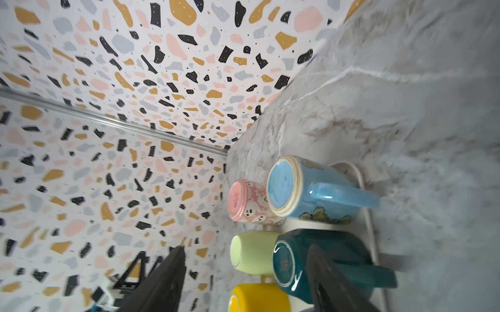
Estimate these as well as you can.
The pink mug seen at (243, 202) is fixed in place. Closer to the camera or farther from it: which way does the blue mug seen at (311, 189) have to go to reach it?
farther
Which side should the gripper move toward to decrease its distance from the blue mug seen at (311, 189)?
right
